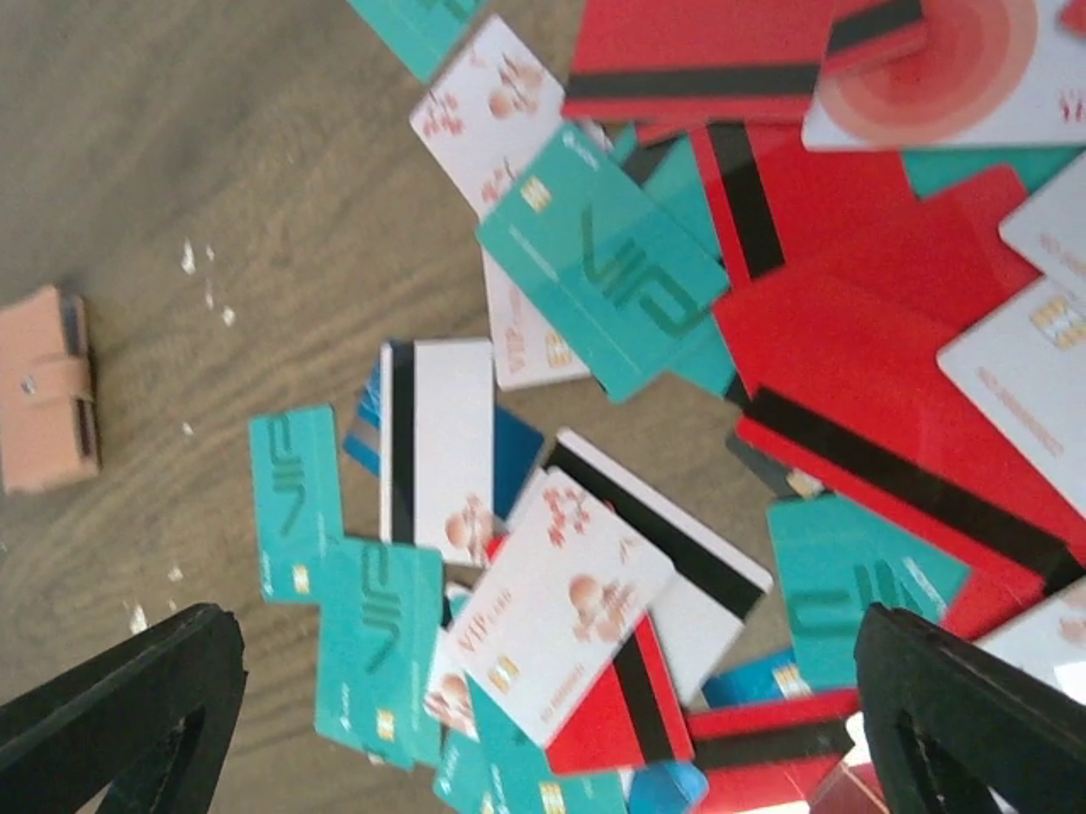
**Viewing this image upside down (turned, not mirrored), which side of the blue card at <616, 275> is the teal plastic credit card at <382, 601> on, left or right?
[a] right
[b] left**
a

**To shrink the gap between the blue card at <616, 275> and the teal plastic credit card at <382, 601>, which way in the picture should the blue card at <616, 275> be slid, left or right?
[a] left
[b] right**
a

